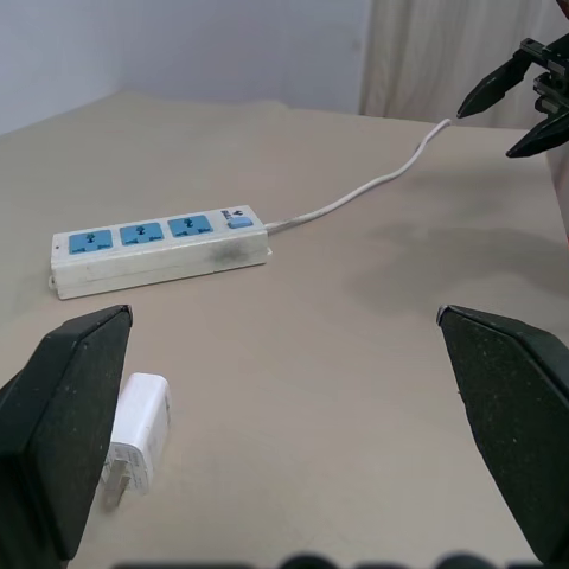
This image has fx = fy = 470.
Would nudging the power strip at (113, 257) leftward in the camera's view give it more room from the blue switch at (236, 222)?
Yes.
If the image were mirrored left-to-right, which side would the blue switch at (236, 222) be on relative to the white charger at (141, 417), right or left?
Left.
